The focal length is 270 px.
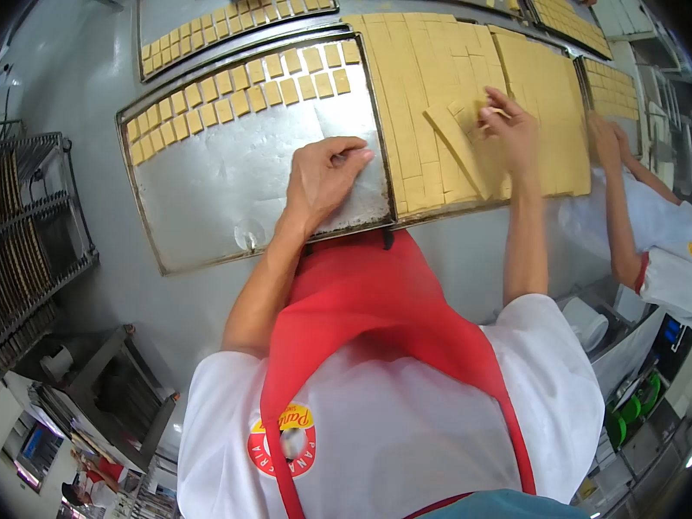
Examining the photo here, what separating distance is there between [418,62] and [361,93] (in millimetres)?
161

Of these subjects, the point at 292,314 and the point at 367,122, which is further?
the point at 367,122

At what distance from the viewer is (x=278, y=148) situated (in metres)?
0.372

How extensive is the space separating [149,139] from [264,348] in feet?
1.298

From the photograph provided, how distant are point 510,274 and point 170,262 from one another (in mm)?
608

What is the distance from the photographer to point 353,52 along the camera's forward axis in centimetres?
30.9

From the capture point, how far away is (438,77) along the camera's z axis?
1.265 ft

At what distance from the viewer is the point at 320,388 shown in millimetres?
198

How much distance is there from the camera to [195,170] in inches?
14.36

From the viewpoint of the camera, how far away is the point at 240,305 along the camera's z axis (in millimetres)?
336

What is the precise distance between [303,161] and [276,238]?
9.8cm

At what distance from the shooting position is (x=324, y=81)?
33.1 cm

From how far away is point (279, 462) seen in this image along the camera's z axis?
0.498 ft

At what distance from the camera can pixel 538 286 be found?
1.152 feet

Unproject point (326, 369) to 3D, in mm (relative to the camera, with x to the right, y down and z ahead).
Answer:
(-17, 96, 218)

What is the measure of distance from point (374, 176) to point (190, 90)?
0.337m

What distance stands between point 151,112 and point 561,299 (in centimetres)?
253.0

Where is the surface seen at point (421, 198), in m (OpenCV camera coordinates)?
(0.138, -0.111, 0.466)

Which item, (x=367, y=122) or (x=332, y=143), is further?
(x=367, y=122)

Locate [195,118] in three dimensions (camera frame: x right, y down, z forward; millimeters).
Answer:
(-237, -228, 332)
